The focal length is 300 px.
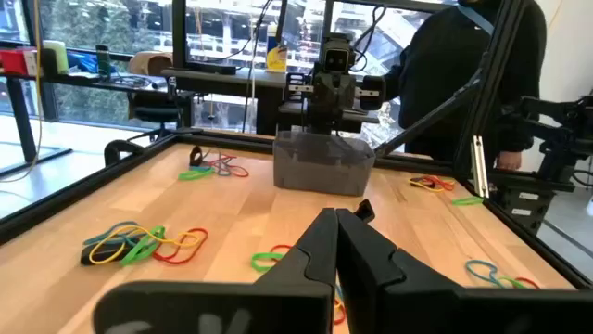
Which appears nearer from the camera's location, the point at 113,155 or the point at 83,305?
the point at 83,305

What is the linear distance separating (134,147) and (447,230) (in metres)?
0.61

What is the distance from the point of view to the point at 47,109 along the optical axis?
344.9cm

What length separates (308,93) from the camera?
56.3cm

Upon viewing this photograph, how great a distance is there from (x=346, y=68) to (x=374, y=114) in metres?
0.48

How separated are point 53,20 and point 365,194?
12.089ft

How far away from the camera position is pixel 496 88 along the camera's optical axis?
0.67 meters

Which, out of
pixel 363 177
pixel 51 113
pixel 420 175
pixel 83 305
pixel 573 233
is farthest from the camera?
pixel 51 113

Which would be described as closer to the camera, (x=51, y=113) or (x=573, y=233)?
(x=573, y=233)

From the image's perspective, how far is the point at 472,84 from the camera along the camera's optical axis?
0.68 metres

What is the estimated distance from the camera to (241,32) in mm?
2811

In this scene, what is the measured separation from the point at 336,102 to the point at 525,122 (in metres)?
0.54

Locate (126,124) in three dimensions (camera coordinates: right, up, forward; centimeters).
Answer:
(-203.7, 53.2, 351.6)

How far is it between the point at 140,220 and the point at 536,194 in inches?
34.49

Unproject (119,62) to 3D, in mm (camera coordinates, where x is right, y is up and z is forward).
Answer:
(-1767, 1057, 2932)

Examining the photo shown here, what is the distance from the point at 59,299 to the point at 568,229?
3302 millimetres

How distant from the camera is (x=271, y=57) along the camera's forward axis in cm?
137.4

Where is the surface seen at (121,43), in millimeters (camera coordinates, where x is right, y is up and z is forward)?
(-1760, 1257, 2949)

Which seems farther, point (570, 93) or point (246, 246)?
point (570, 93)

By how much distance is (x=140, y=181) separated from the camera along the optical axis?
1.753 ft

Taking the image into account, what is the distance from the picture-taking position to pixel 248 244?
0.40 m

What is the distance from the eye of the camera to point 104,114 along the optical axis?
347.1 centimetres

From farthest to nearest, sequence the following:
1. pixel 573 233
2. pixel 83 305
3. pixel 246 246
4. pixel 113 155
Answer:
1. pixel 573 233
2. pixel 113 155
3. pixel 246 246
4. pixel 83 305
